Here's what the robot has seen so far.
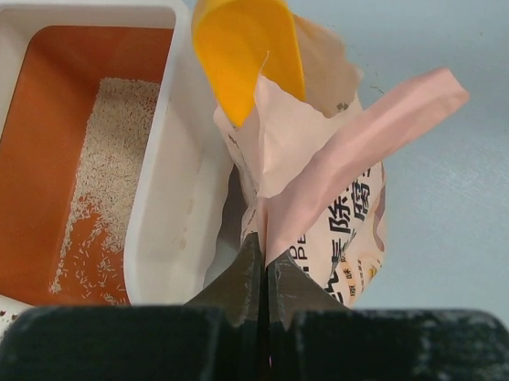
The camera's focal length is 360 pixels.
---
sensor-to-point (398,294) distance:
14.6 inches
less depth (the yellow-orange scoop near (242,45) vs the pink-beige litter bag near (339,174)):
the pink-beige litter bag
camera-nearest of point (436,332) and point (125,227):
point (436,332)
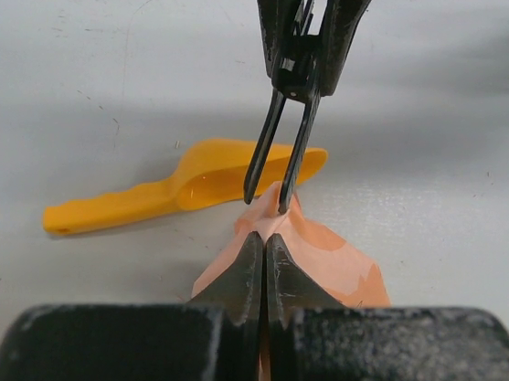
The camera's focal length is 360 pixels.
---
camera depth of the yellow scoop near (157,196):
10.9 inches
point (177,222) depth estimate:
12.1 inches
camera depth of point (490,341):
1.2 inches
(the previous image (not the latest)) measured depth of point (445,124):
15.1 inches
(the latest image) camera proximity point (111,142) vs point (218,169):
point (218,169)
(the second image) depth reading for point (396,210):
12.0 inches
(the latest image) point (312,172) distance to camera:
11.4 inches
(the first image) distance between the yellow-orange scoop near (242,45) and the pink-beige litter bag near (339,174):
5.5 inches
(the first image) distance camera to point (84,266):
18.6 inches
